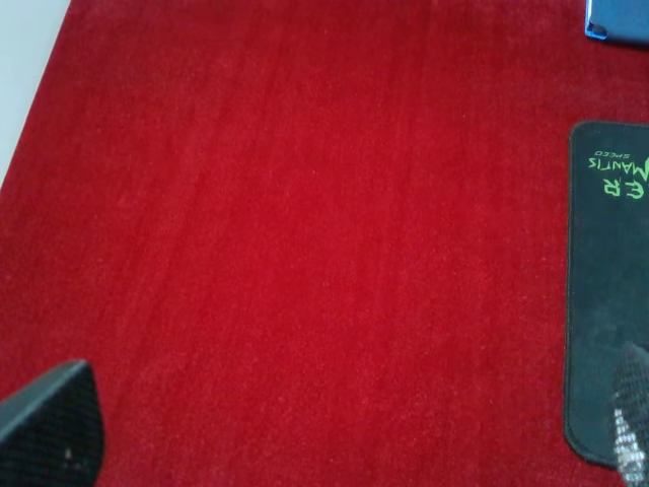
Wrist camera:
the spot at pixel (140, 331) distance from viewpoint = 37 cm
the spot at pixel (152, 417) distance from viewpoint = 11 cm
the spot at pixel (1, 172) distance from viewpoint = 44 cm
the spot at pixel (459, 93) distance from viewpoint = 47 cm
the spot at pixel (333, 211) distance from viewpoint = 42 cm
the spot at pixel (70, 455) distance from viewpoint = 10 cm
